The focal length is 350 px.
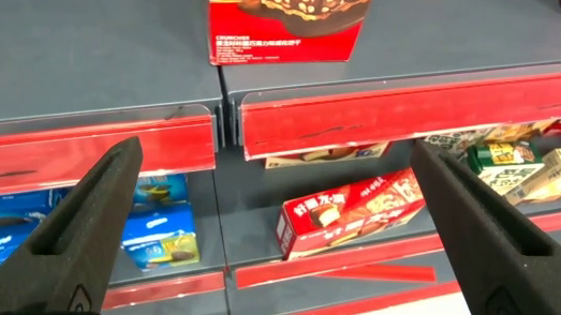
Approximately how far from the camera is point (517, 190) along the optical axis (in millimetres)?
747

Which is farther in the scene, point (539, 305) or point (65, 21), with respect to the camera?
point (65, 21)

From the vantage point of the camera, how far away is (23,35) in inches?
9.42

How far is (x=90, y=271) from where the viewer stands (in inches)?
3.16

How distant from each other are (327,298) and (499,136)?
18.97 inches

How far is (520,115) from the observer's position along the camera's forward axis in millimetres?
298

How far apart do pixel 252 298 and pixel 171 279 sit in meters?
0.277

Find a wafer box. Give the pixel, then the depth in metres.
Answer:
[288,11], 0.213 metres

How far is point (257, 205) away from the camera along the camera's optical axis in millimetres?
665

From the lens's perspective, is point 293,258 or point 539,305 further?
point 293,258

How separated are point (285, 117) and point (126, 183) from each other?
148mm

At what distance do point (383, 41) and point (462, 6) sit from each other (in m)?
0.092

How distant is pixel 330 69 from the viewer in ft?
0.831

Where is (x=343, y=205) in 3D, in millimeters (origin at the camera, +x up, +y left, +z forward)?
(-76, -99, 567)

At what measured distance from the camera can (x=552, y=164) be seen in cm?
67.3

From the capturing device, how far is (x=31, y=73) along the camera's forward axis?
0.223 meters

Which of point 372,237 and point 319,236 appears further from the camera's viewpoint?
point 372,237

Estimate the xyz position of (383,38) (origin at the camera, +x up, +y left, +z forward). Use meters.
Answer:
(0.093, -0.079, 0.277)
